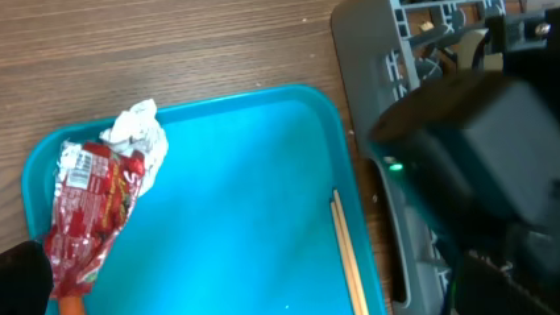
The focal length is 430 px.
Not the length, the width: how wide is the red snack wrapper at pixel (102,174)?
(A) 5.8 cm
(B) 3.4 cm
Answer: (A) 5.8 cm
Find the real distance, not the image one, between the teal tray at pixel (222,278) and the red snack wrapper at pixel (102,174).
(A) 28.2 cm
(B) 15.0 cm
Answer: (B) 15.0 cm
Measure longest side of the red snack wrapper at pixel (102,174).
(A) 12.3 cm
(B) 26.5 cm
(C) 122.1 cm
(D) 56.8 cm
Answer: (A) 12.3 cm
Camera distance of the teal tray at pixel (222,278)?
(A) 40.5 cm
(B) 106.5 cm
(C) 65.7 cm
Answer: (A) 40.5 cm
